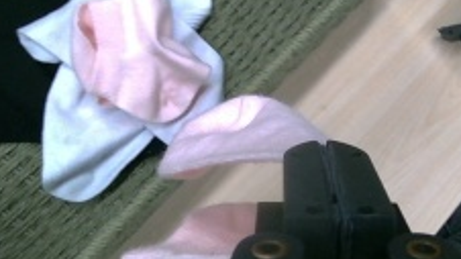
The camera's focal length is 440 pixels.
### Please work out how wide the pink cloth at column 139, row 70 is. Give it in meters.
0.067

